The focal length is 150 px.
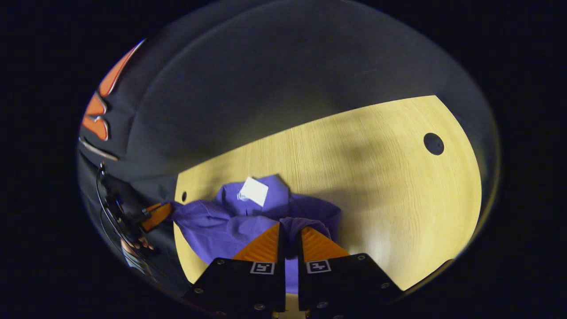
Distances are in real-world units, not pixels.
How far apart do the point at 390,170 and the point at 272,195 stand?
229mm

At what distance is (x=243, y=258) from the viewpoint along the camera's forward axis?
0.075m

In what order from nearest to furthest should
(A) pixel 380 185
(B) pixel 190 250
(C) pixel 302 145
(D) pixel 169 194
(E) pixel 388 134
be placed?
(A) pixel 380 185 → (E) pixel 388 134 → (C) pixel 302 145 → (B) pixel 190 250 → (D) pixel 169 194

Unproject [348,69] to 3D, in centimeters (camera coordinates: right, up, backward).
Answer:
(8.9, 14.8, -13.9)

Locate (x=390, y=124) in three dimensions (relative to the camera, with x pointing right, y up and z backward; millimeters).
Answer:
(224, 93, -225)

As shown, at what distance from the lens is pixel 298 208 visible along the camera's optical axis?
0.244 m

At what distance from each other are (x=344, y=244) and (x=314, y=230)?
0.125 meters

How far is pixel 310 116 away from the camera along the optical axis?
281mm

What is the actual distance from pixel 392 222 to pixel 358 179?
0.360 ft

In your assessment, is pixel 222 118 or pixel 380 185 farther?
pixel 222 118

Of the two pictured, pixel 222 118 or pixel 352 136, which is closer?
pixel 222 118

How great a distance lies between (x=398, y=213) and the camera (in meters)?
0.162

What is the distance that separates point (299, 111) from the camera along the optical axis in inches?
9.97

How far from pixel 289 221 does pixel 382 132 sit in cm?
25.6

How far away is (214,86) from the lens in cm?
14.5

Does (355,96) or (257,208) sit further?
(257,208)

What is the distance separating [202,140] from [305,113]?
0.242m

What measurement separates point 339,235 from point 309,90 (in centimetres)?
27.1

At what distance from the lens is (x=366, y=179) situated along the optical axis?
216mm

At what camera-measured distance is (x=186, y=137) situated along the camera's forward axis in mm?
258

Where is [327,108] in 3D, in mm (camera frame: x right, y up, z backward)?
(85, 123, -253)

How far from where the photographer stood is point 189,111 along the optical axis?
0.590ft

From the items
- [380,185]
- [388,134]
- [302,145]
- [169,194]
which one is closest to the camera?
[380,185]
